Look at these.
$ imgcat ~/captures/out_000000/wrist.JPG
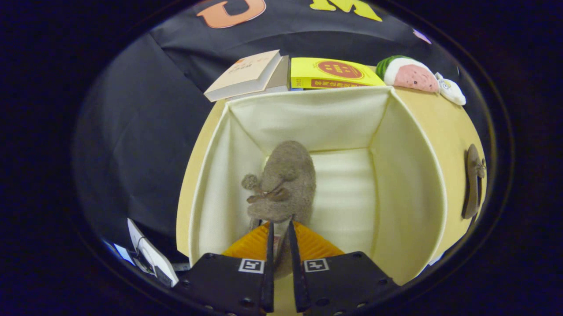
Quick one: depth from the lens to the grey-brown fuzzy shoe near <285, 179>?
6.4 inches.
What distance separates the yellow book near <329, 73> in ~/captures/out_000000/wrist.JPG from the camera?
11.1 inches.
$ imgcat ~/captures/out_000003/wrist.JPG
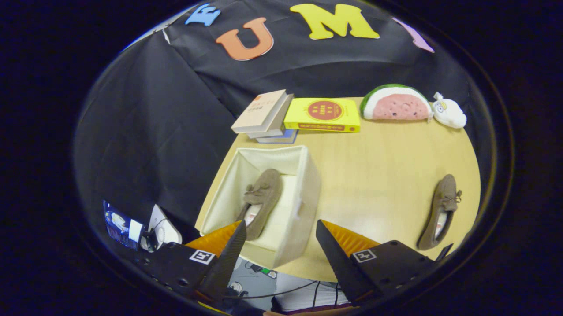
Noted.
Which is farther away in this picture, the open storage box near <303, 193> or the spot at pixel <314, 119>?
The spot at pixel <314, 119>.
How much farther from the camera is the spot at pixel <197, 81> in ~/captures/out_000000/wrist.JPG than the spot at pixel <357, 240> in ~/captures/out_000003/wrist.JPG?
20.1 inches.
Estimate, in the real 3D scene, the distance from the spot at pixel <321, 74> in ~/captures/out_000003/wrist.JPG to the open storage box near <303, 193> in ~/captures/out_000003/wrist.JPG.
28.1 inches.
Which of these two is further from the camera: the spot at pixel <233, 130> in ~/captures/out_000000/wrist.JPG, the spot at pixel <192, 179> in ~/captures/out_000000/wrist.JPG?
The spot at pixel <192, 179> in ~/captures/out_000000/wrist.JPG.
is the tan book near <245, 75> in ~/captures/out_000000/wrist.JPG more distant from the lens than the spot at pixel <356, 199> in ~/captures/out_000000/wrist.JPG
Yes.
